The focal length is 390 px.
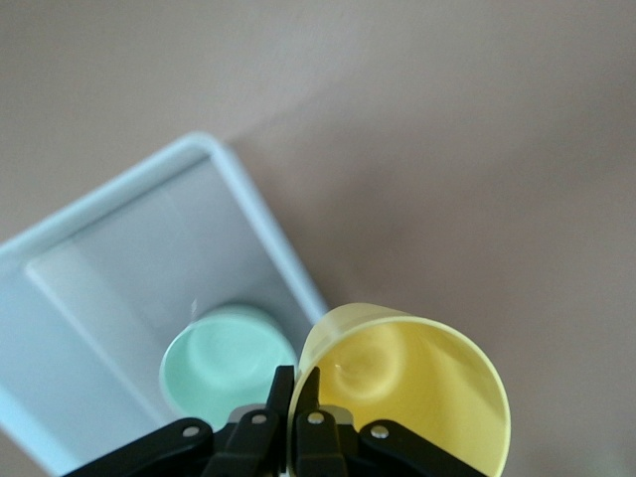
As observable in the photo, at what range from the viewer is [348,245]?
0.37 m

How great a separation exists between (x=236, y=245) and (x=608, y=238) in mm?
374

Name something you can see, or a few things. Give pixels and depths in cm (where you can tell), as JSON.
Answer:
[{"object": "brown table", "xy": [447, 149], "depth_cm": 35.0}, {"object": "mint-green bowl", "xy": [223, 363], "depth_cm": 39.2}, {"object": "clear bin", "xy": [130, 253]}, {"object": "yellow cup", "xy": [412, 383], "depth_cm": 19.4}]

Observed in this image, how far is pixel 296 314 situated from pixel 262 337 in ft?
0.13

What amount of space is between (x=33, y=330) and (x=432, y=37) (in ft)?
1.45

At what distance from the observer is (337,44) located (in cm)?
31.8

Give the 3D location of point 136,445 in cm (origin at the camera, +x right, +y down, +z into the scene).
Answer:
(-5.0, 5.5, 10.3)

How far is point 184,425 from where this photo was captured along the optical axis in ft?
0.36

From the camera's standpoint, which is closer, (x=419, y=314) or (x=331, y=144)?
(x=331, y=144)

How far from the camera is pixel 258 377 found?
40.0cm

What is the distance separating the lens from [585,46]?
33.4 cm

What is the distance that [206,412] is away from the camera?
1.305 feet

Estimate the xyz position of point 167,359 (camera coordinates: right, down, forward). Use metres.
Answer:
(-0.141, 0.107, 0.351)

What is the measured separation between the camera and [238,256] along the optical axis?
0.36 metres

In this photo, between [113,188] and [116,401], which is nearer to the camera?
[113,188]

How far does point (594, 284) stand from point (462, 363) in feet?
1.10

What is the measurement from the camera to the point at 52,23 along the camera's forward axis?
29.8 centimetres
